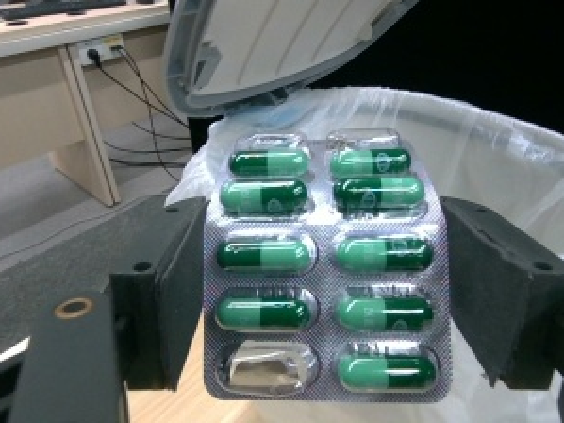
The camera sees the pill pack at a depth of 0.091 m.
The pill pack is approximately 0.054 m in width.
